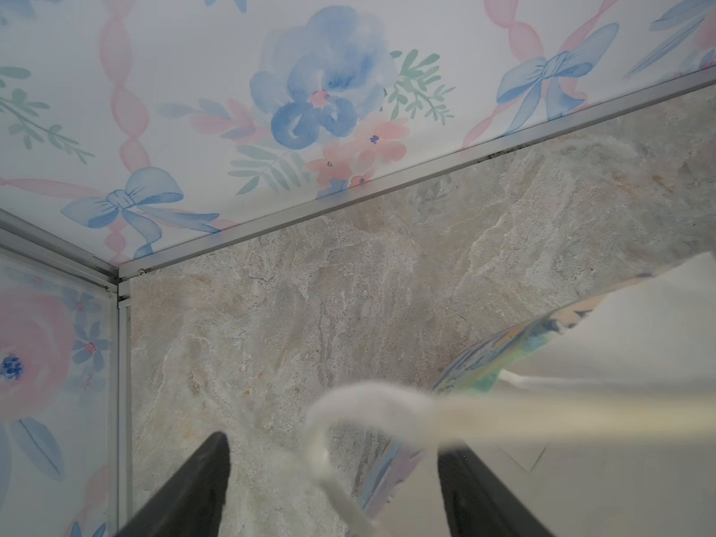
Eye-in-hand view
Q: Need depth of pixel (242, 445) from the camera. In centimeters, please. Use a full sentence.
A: The z-distance from the camera to pixel (242, 445) is 33.9 centimeters.
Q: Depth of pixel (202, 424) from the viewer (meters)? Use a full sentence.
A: Relative to the camera, pixel (202, 424) sits at a depth of 0.349 meters.
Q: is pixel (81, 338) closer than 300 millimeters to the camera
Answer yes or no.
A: no
